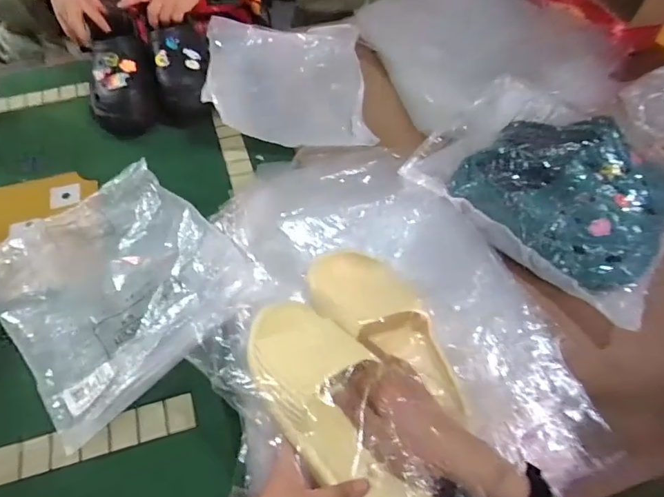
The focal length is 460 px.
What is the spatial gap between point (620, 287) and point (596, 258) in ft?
0.140

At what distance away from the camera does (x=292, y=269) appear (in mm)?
552

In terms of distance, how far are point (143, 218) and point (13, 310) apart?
0.644 feet

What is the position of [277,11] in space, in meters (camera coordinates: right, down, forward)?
(-0.239, -1.035, 2.007)

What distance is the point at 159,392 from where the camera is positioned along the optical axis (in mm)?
507

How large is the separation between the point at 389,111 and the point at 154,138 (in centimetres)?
40.0

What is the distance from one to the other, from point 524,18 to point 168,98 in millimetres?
664

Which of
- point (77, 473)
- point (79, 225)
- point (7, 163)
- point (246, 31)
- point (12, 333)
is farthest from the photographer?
point (246, 31)

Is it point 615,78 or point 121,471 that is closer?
point 121,471

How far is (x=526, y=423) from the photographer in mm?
478

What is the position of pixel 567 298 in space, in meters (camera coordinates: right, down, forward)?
(0.296, 0.063, 0.600)

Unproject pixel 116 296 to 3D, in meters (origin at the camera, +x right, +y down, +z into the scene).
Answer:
(-0.274, 0.060, 0.572)

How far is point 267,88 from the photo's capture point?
2.635ft

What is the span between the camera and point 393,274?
55.9 centimetres

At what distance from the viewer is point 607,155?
0.586 meters

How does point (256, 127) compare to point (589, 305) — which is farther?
point (256, 127)

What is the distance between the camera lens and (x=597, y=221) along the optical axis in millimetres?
581

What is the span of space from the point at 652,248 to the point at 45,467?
717mm

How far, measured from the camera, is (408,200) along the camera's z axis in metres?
0.620

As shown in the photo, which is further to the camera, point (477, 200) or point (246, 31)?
point (246, 31)

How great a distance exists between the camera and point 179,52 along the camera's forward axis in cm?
75.5

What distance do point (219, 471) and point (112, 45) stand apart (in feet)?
2.211

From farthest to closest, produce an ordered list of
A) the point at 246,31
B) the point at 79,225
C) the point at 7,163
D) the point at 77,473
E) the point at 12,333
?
the point at 246,31 → the point at 7,163 → the point at 79,225 → the point at 12,333 → the point at 77,473
